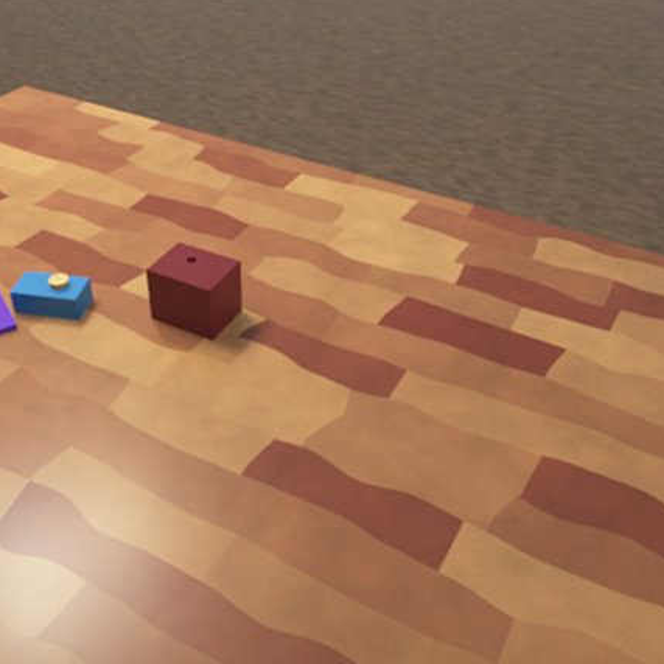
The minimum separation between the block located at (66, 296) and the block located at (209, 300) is 7cm.
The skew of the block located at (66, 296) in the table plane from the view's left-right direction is 8 deg.
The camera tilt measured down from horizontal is 39 deg.
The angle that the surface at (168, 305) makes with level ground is 90 deg.
